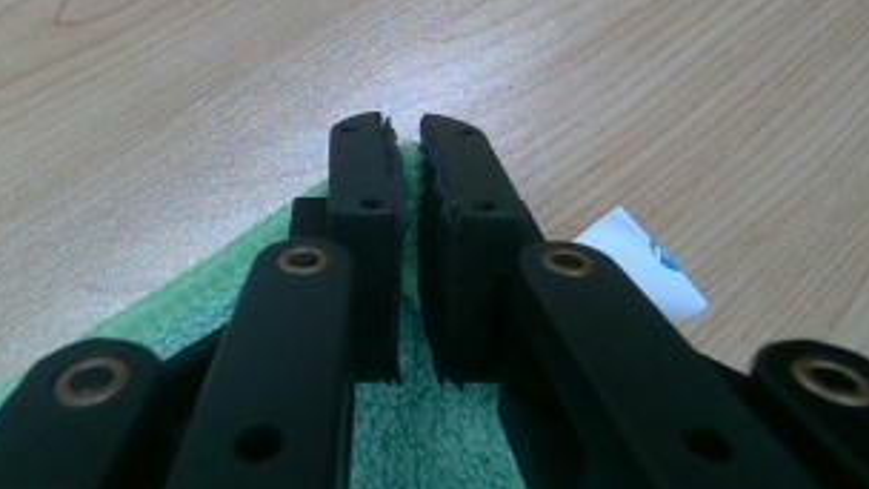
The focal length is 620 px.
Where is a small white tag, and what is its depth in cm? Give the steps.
Pixel: (616, 235)
Edges: (599, 223), (692, 316)
Span in the image = sqrt((692 - 599)^2 + (316 - 223)^2) = 132 px
Actual span ≈ 2.5 cm
Distance from the camera = focal length * actual span / span in the image = 620 * 2.5 / 132 = 11.7 cm
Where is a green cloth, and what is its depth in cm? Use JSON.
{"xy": [433, 464], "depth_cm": 9.0}
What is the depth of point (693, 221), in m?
0.133
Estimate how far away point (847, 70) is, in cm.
15.2
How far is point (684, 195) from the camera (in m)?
0.134
